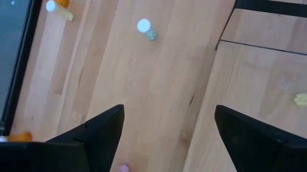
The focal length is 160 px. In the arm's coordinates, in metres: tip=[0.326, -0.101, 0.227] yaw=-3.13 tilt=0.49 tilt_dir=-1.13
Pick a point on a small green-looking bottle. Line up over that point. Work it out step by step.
Small green-looking bottle: pixel (144, 27)
Going straight down, the gripper lands at: (183, 105)
Error right in the picture ≈ -0.069 m
Error up in the picture ≈ 0.155 m
Picture right, in the arm's axes = (cos(yaw), sin(yaw)) = (cos(-3.13), sin(-3.13)) = (-1.000, -0.012)
Picture up, in the arm's axes = (-sin(yaw), cos(yaw)) = (0.012, -1.000)
Move = error right × picture right + error up × picture up = -0.069 × (-1.000, -0.012) + 0.155 × (0.012, -1.000) = (0.071, -0.154) m
Target = tip + move = (0.326, -0.101) + (0.071, -0.154) = (0.397, -0.255) m
Length of the move = √(0.071² + (-0.154)²) = 0.170 m
Lined up to begin with (within 0.02 m)? 0.170 ≥ 0.02, so no
